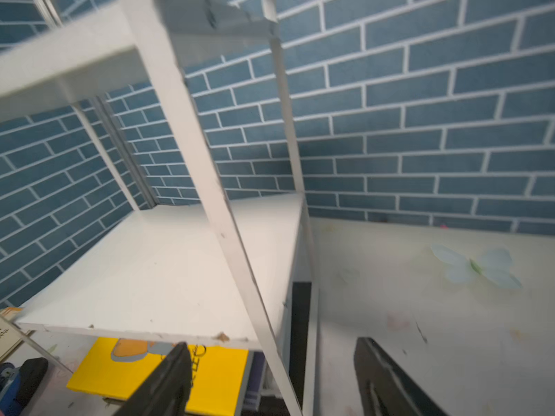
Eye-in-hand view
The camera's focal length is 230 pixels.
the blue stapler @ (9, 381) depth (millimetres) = 345
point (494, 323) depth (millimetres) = 308
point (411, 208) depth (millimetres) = 495
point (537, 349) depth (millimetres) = 277
